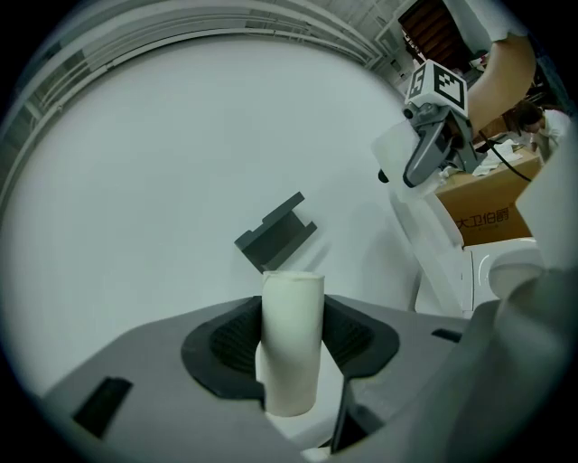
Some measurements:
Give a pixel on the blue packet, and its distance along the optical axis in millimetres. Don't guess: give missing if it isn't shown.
missing
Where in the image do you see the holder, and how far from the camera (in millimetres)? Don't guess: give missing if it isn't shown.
[275, 232], 348 millimeters
